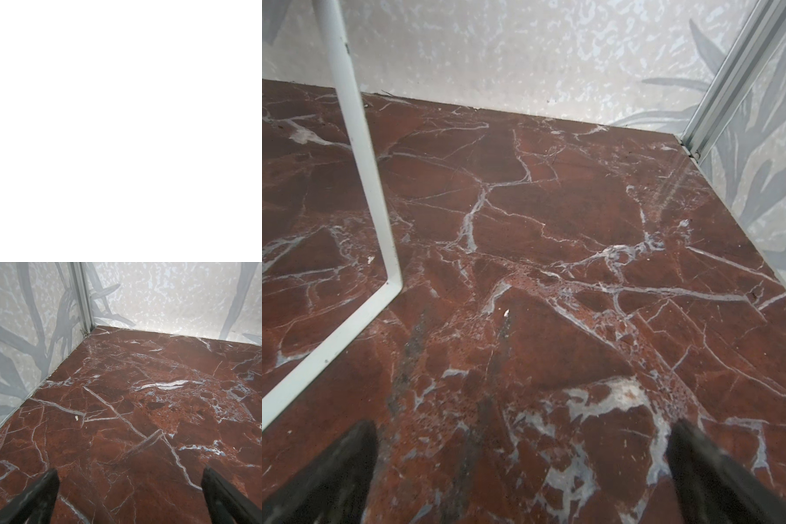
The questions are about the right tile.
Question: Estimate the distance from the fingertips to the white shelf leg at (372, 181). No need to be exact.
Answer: 117 mm

